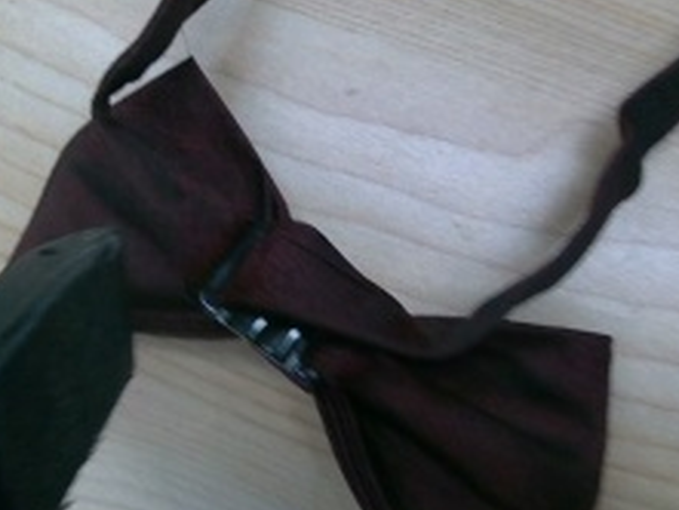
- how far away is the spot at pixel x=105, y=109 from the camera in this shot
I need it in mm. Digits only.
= 127
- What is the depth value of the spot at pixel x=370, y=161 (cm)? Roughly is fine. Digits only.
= 14
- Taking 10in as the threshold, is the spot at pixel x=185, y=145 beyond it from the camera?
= no
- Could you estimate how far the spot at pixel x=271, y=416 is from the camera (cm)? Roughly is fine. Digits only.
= 14
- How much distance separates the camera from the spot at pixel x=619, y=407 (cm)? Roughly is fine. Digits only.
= 13
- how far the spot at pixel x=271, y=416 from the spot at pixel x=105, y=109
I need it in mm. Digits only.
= 68
